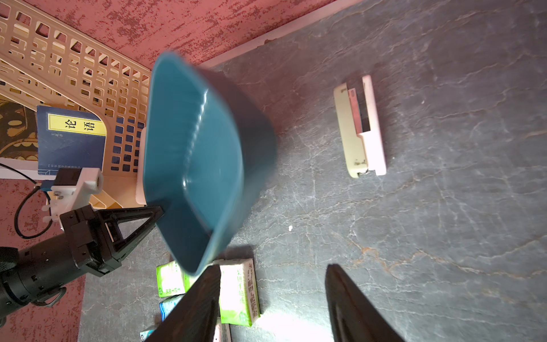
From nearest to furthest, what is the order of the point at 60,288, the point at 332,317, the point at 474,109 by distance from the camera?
the point at 332,317 < the point at 474,109 < the point at 60,288

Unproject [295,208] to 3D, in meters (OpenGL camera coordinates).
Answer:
(0.035, -0.053, -0.266)

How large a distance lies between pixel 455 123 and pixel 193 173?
13.75 inches

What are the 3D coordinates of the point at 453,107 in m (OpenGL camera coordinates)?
(0.186, 0.056, -0.193)

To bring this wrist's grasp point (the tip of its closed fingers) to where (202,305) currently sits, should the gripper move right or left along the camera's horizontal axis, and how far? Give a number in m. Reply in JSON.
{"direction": "left", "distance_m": 0.027}

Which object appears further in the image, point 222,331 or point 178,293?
point 178,293

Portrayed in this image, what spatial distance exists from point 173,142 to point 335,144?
23.9cm

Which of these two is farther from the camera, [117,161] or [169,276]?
[117,161]

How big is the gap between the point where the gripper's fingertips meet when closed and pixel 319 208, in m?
0.166

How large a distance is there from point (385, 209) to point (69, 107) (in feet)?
1.975

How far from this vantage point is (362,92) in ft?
0.779

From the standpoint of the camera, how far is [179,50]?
0.406 m

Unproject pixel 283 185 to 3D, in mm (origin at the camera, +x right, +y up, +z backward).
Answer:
(20, -25, -278)

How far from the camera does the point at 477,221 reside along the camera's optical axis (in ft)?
0.577

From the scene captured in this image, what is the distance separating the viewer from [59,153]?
394mm

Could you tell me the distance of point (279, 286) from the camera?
0.866 feet

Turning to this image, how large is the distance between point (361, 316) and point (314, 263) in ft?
0.634

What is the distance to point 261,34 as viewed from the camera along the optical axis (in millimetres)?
357

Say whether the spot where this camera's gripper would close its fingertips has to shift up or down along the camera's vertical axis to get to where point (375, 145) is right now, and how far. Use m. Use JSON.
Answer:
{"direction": "up", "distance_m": 0.071}

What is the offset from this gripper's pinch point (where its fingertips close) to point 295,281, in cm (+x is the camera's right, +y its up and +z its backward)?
(3.3, -9.0, -15.9)

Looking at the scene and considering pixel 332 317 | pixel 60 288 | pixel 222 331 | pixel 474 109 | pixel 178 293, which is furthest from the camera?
pixel 178 293

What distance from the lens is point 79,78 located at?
1.176ft

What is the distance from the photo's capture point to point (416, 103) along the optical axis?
209mm

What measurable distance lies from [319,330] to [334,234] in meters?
0.110

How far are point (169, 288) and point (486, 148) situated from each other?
0.459 m

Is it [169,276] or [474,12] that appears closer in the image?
[474,12]

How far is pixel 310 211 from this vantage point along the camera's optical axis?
0.254 metres
